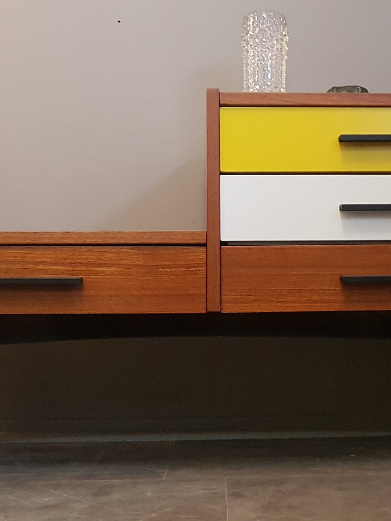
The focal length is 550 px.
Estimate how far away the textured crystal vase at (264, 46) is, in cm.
121.1
